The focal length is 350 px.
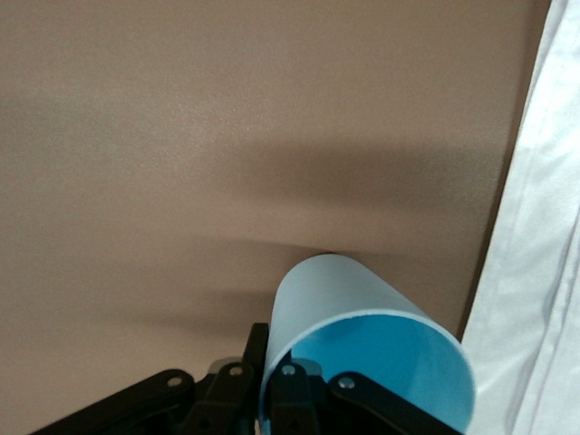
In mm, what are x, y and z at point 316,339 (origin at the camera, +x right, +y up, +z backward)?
(14, -70, -207)

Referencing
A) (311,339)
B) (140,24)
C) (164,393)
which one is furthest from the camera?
(311,339)

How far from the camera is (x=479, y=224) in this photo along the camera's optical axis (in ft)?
0.63

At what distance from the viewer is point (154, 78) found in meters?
0.18

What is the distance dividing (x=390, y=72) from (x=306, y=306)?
124mm

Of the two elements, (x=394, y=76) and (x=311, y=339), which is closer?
(x=394, y=76)

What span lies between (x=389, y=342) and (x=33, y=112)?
22.1 centimetres

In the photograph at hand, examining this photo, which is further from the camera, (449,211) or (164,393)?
(449,211)

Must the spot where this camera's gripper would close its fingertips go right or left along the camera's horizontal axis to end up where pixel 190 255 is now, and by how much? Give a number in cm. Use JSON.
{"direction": "left", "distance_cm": 4.7}

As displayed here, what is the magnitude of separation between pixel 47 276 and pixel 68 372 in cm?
6.0

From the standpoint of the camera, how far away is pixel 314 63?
177mm

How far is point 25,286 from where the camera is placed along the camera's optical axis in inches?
7.84

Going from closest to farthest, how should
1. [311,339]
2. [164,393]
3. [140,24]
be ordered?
[164,393] → [140,24] → [311,339]

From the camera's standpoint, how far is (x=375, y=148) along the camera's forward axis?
184mm

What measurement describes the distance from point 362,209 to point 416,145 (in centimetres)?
4.4

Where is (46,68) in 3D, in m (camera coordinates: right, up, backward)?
(-0.125, 0.078, -0.177)

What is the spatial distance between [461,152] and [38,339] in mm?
263

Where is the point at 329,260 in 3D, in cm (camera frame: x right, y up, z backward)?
(1.9, -2.0, -18.2)

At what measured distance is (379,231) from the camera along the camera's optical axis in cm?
19.3

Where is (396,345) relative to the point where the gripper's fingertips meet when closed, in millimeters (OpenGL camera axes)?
(63, -1, -13)

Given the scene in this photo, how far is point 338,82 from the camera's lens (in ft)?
0.58

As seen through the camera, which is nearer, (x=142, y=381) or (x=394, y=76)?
(x=142, y=381)

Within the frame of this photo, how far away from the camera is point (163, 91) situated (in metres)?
0.18

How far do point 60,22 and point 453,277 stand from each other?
0.24 meters

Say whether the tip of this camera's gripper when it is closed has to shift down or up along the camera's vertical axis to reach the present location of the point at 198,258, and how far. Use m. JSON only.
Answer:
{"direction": "up", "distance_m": 0.041}

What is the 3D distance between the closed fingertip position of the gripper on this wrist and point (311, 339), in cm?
4.8

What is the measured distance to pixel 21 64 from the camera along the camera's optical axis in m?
0.18
